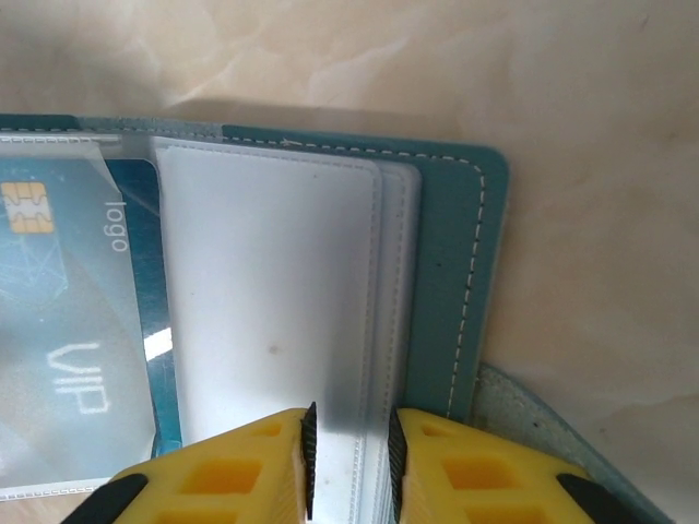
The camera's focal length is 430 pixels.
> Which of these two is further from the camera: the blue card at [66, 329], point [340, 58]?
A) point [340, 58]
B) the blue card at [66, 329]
B
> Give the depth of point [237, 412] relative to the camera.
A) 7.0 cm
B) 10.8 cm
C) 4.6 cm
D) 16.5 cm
B
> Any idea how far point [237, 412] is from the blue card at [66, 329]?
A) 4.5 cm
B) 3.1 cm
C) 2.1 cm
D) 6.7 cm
A
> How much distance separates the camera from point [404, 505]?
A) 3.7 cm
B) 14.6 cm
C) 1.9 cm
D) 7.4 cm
D
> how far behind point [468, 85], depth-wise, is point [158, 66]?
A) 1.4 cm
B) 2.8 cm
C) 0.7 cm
B
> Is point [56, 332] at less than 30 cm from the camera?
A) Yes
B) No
A
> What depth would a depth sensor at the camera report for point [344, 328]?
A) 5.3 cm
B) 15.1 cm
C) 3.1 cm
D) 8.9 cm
D
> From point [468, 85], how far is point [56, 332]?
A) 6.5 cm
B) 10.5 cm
B
